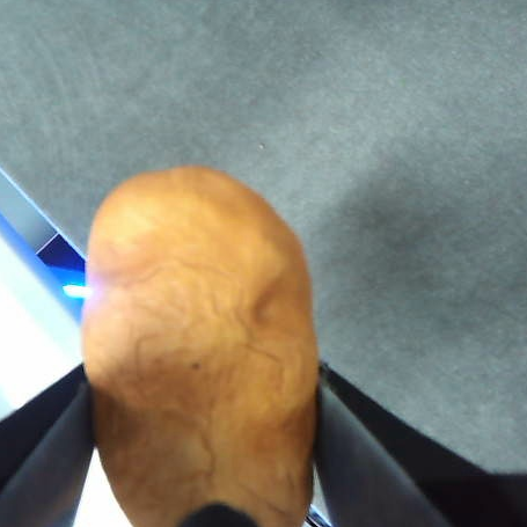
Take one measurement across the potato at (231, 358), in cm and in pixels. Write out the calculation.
Real span ≈ 4.9 cm
Edge pixels: (83, 358), (317, 358)
Span in the image = 317 − 83 = 234 px
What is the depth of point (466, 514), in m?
0.068
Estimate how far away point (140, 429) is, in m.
0.103
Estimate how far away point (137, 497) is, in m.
0.106
